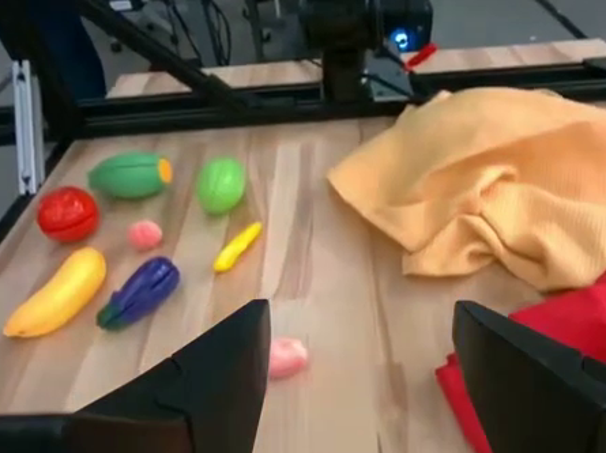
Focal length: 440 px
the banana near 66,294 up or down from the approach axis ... down
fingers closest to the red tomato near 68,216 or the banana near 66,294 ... the banana
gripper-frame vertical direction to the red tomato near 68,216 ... down
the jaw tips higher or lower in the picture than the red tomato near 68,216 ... lower
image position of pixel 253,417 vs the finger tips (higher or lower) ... lower
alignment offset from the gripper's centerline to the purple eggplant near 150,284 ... left by 155mm; down by 102mm
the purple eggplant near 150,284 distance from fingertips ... 290mm
